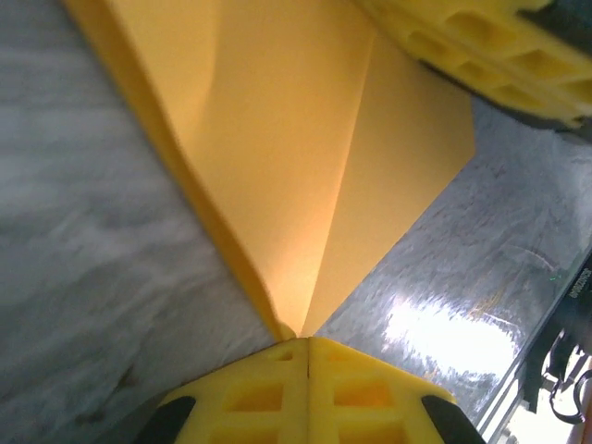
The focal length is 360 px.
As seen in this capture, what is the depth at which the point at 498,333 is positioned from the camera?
20.2cm

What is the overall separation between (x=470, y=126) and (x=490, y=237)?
60mm

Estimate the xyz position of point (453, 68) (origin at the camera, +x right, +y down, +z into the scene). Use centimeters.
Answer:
(3.6, -3.6, 8.5)

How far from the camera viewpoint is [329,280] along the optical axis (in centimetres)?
9.5

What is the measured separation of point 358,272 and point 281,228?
34 millimetres

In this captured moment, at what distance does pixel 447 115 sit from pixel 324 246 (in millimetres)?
62

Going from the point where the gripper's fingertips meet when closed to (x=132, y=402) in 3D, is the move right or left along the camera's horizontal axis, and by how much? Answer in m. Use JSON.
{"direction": "left", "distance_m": 0.032}

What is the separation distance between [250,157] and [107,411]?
0.05 metres

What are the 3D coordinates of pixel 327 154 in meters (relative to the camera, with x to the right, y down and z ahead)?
(0.006, -0.016, 0.084)

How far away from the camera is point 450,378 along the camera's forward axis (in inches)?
6.68

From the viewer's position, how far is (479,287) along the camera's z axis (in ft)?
0.55

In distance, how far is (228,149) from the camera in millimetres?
66

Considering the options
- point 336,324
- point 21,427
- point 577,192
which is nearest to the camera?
point 21,427

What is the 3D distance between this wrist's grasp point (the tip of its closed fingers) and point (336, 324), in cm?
1.4

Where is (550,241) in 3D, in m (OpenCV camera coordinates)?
(0.161, 0.012, 0.232)

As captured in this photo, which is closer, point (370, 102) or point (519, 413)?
point (370, 102)

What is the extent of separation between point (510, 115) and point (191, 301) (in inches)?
3.62

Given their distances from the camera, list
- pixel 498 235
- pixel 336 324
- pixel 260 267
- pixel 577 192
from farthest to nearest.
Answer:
1. pixel 577 192
2. pixel 498 235
3. pixel 336 324
4. pixel 260 267

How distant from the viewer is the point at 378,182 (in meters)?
0.10

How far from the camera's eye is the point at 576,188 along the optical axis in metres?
0.24

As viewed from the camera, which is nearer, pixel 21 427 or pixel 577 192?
pixel 21 427

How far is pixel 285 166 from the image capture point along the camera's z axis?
76 millimetres

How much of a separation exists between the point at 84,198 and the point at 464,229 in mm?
131

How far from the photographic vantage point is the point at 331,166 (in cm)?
8.5

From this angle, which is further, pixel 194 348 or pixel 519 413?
pixel 519 413

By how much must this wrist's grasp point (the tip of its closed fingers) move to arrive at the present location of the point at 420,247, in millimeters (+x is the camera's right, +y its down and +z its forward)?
(39, -27, 29)

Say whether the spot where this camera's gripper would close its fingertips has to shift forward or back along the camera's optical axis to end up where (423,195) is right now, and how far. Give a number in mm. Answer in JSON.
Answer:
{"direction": "forward", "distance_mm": 23}
